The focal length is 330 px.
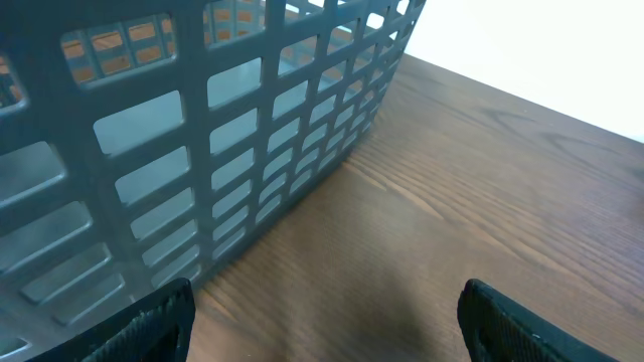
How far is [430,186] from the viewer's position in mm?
344

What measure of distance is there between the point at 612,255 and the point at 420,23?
0.435m

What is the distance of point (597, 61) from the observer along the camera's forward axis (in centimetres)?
46.5

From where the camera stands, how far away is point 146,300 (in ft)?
0.261

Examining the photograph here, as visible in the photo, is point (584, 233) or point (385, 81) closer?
point (385, 81)

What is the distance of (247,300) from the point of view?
230mm

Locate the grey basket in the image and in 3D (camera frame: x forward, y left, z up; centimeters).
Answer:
(202,151), at (12.6, 4.7, 1.2)

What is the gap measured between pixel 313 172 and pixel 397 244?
98mm

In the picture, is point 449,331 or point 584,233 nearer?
point 449,331

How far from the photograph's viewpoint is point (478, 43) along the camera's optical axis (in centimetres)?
52.8

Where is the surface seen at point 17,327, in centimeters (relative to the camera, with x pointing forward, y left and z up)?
(10.7, 10.1, -4.8)

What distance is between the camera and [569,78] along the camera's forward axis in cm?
49.2

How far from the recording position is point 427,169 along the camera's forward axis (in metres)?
0.363

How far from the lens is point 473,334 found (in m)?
0.086

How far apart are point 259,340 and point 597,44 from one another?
572mm

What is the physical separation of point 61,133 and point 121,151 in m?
0.018

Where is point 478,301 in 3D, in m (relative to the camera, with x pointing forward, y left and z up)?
(0.083, -0.039, -0.031)

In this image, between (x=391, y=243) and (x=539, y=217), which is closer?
(x=391, y=243)
